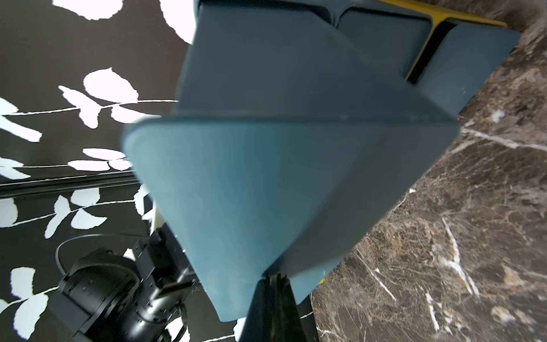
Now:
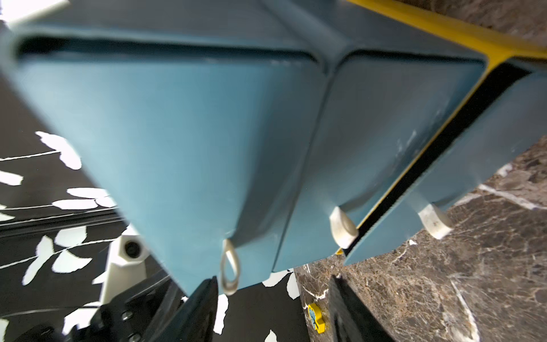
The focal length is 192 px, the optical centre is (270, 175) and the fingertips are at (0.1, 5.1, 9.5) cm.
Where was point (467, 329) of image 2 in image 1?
[451, 254]
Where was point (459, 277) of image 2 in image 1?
[449, 213]
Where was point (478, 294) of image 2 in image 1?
[463, 225]
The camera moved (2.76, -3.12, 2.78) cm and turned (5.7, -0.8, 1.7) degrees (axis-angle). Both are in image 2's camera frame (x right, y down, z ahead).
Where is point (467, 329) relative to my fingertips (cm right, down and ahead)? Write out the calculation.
Match in image 1: (451, 254)
Lens distortion: small
Without the rotation = (451, 254) rotated by (-5.7, 0.8, -1.7) degrees = (468, 273)
Disparity in y = 273 − 329 = -56 px
Pixels from centre = 273 − 175 = 98 px
Depth = (focal length × move down − pixels from centre × move ahead) ÷ disparity = (192 × (-3.12) − 98 × 2.78) ÷ (-56) = (-599.04 − 272.44) ÷ (-56) = -871.48 ÷ (-56) = 15.6 cm
Right of the camera ≈ 16.1 cm
Down from the camera ≈ 11.7 cm
From the fingertips = (right, down, depth) − fingertips = (16.1, 11.7, 15.6) − (0.1, 5.1, 9.5) = (16.0, 6.6, 6.1) cm
If I closed now, would that point be between the fingertips? no
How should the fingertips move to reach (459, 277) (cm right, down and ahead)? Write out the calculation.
Match in image 1: (449, 213)
Lens distortion: small, but non-square pixels can throw off triangulation
Depth ≈ 16.5 cm
Right of the camera ≈ 16.3 cm
Down from the camera ≈ 8.2 cm
From the fingertips = (right, down, depth) − fingertips = (16.3, 8.2, 16.5) − (0.1, 5.1, 9.5) = (16.2, 3.1, 7.0) cm
If I closed now, would that point be between the fingertips? no
